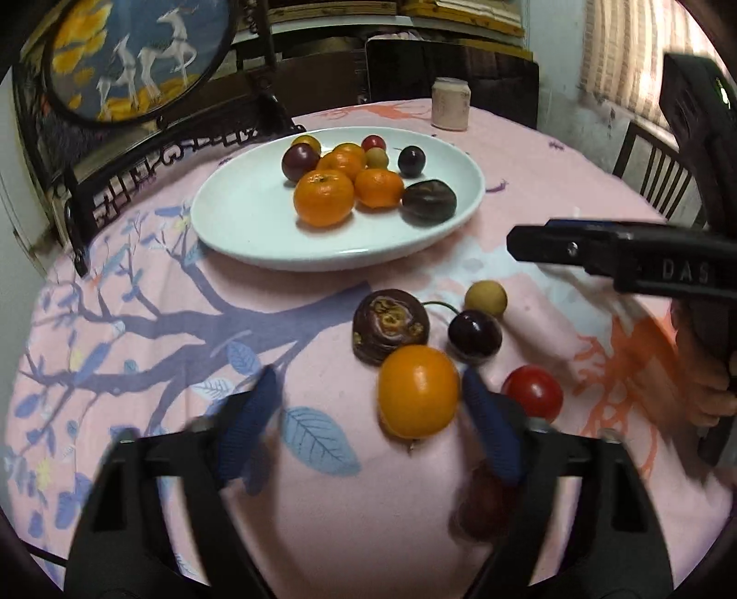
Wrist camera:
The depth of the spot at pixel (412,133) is 28.9 centimetres.
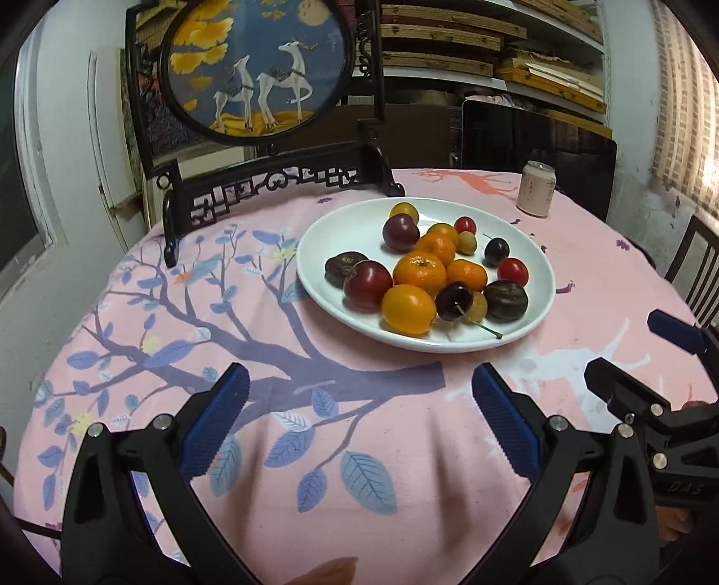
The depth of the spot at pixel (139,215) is 106.6 centimetres.
